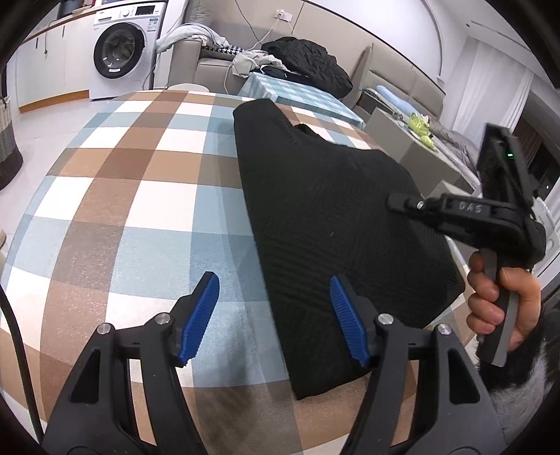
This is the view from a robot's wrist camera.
[request] How far away does pixel (321, 338) sit from the point where this was shot?
[reply] Somewhere near 15.5cm.
[request] closest to cam between pixel (349, 321) and pixel (94, 209)?
[reply] Pixel (349, 321), I think.
[request] what is distance of pixel (400, 102) to the camera
[reply] Its depth is about 222.1cm.
[request] What's the distance between pixel (321, 338) and pixel (94, 209)?
[reply] I get 25.8cm.
[request] How far do you reckon pixel (400, 102) is from pixel (197, 156)?
[reply] I'd say 307.1cm.
[request] Who is nearer to the camera, pixel (191, 379) or pixel (197, 156)?
[reply] Pixel (191, 379) sits closer.
[request] Measure the straight-line distance from pixel (387, 285) to pixel (349, 321).
[reply] Looks like 15.5cm.
[request] What's the range from the camera to pixel (387, 285)?
[reply] I'd say 21.1cm.
